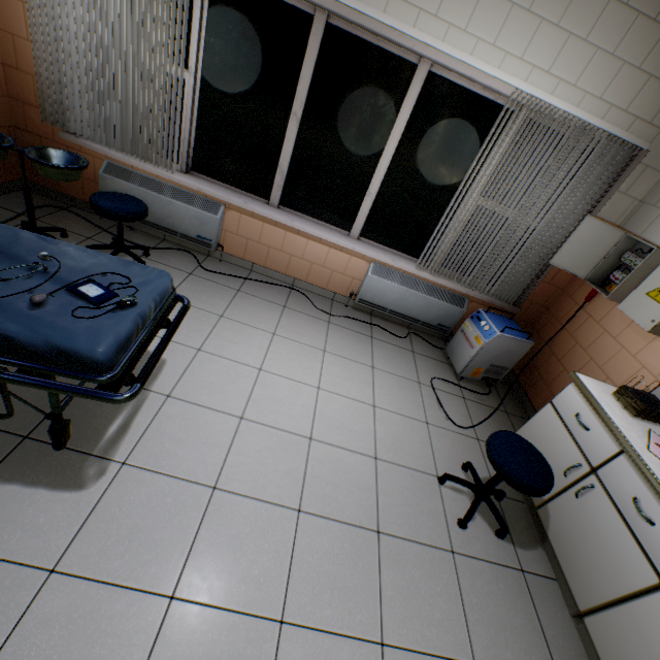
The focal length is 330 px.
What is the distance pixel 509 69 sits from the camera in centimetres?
264

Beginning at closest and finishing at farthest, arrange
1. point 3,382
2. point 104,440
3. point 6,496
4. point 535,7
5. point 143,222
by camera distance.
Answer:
point 3,382
point 6,496
point 104,440
point 535,7
point 143,222

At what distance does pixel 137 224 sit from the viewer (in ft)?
11.9

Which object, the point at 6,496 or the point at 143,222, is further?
the point at 143,222

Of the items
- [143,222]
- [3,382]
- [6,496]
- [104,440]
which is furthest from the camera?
[143,222]

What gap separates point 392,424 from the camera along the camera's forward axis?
2.71 meters

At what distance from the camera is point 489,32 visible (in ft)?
8.30

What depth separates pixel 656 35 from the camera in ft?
8.08

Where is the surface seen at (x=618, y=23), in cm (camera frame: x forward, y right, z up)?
(244, 213, 227)

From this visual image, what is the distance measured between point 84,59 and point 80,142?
0.67 m

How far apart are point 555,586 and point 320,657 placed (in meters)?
1.63

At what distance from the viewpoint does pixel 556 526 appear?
221cm

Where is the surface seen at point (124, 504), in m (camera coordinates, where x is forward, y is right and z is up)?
(1.64, -1.02, -0.87)

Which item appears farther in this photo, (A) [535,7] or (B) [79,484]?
(A) [535,7]

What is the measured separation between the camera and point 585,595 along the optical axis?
1.92 meters

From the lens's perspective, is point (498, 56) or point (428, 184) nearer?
point (498, 56)

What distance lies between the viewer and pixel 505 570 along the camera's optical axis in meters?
2.07

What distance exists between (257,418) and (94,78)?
3222mm

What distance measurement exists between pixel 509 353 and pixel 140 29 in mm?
4298

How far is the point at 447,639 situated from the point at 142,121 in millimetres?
4359

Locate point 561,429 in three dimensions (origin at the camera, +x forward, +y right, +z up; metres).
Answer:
(2.42, 1.70, -0.73)

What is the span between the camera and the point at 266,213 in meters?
3.35

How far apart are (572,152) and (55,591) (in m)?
4.41
